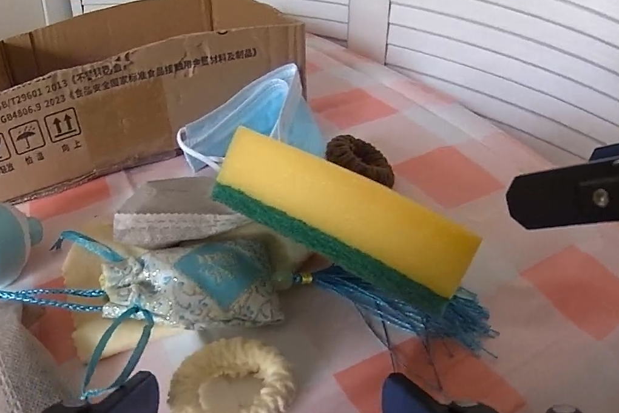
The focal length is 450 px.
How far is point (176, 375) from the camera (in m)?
0.157
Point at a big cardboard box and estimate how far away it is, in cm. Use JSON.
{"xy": [72, 101], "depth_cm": 24.0}
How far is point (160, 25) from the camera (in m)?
0.439
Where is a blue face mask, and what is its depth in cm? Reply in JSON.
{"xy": [271, 107], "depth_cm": 26.5}
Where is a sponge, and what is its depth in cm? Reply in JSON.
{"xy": [416, 255], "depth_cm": 15.6}
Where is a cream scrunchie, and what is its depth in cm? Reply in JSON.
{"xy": [238, 356], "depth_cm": 16.7}
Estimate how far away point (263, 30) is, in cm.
25.6
